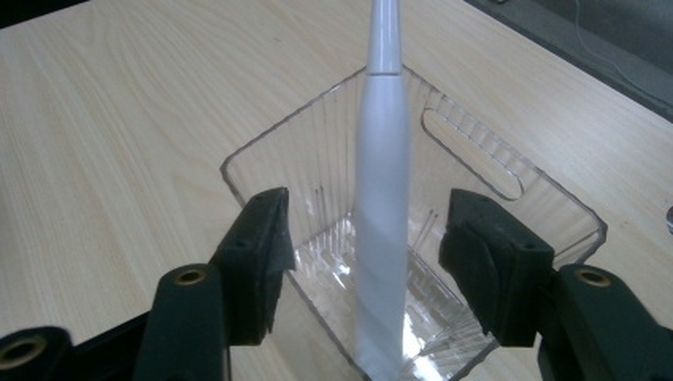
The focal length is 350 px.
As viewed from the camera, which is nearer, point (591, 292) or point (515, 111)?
point (591, 292)

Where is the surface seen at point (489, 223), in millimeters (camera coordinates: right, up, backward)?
(37, -8, -83)

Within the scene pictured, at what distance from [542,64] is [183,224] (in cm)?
34.9

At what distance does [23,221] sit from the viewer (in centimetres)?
24.0

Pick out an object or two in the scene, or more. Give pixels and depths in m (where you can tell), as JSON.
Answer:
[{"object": "toothbrush", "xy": [381, 197], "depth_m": 0.147}, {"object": "bin", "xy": [507, 183]}]

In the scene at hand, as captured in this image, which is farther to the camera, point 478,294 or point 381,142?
point 381,142

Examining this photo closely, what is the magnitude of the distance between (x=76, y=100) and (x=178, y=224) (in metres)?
0.169

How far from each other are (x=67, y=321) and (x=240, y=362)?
11.0 cm

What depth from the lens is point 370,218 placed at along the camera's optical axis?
15.1 centimetres

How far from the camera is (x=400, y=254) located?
0.155 m

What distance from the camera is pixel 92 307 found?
0.210 meters

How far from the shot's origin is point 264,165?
156 mm

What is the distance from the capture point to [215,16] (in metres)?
0.366

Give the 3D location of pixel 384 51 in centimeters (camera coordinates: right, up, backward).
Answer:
(2.0, 5.7, -14.1)

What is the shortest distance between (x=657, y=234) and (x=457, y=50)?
222 millimetres

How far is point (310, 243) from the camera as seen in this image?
0.755 ft

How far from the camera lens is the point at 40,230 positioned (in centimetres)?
23.6

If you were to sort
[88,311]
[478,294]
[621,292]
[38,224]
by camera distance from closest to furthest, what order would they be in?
1. [621,292]
2. [478,294]
3. [88,311]
4. [38,224]
